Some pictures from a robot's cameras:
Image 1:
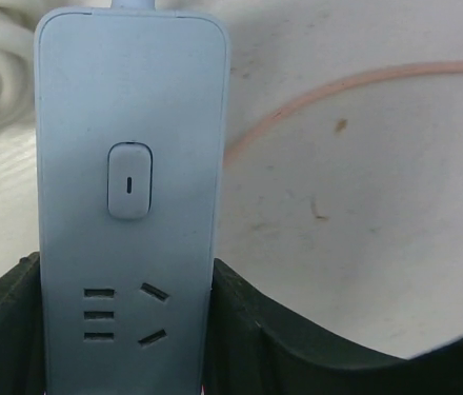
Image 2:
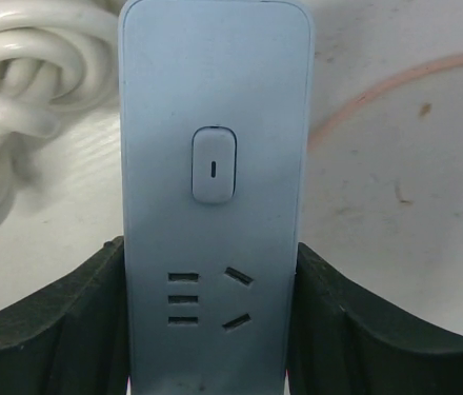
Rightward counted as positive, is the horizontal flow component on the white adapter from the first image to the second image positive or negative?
Positive.

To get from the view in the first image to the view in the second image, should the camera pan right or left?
Left.

